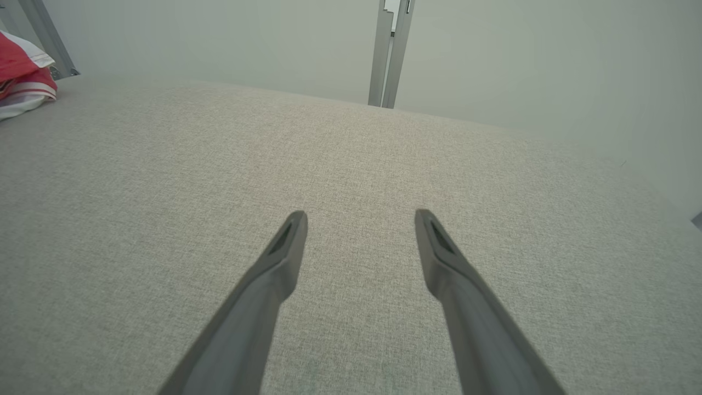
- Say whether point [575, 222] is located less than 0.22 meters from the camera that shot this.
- Nope.
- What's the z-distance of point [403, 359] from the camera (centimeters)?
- Maybe 17.8 centimeters.
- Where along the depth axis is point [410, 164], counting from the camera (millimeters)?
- About 322 millimeters from the camera.
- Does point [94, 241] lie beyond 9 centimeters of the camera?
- Yep.
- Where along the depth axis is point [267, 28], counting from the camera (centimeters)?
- Looks like 68.3 centimeters.
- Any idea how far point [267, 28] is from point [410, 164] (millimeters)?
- About 603 millimeters, straight-line.
